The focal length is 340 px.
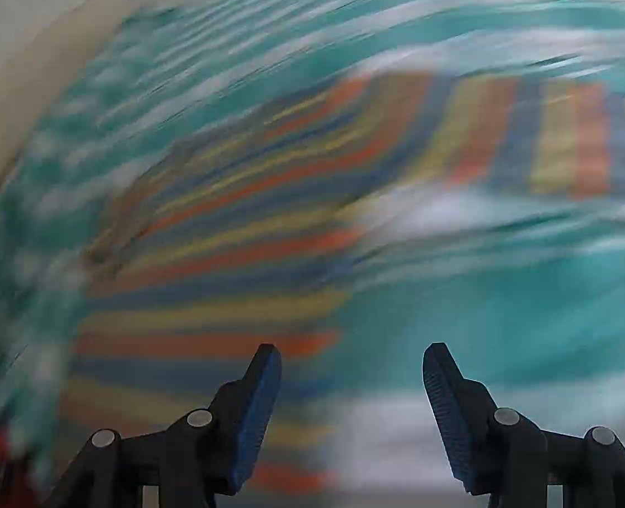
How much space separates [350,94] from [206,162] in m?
0.204

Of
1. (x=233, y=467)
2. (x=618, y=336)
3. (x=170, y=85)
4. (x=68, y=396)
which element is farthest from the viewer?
(x=170, y=85)

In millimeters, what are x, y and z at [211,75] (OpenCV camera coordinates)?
(-215, -365, 616)

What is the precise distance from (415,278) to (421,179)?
0.081 meters

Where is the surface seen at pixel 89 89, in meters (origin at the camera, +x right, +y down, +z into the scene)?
(-0.777, -0.557, 0.889)

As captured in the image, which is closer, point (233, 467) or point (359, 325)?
point (233, 467)

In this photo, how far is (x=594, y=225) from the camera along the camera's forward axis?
0.157 metres

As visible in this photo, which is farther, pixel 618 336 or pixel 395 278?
pixel 395 278

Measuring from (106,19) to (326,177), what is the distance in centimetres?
164.4

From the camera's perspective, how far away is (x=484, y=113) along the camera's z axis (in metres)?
0.240

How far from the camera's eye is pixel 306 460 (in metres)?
0.172

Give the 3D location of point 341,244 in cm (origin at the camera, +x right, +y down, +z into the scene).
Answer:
(2.1, -0.7, 24.6)

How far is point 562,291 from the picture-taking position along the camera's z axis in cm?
15.1

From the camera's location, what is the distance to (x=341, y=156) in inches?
11.50

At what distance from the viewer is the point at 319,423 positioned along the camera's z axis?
182mm

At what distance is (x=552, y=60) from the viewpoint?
0.754ft

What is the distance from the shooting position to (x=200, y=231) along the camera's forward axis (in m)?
0.343

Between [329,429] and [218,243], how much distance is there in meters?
0.202

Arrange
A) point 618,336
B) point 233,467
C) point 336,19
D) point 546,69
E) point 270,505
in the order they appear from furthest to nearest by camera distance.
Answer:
point 336,19 → point 546,69 → point 270,505 → point 618,336 → point 233,467

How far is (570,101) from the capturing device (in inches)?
7.96

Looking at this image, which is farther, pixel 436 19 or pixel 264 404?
pixel 436 19

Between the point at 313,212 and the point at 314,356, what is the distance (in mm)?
119

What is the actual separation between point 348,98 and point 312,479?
0.339 metres
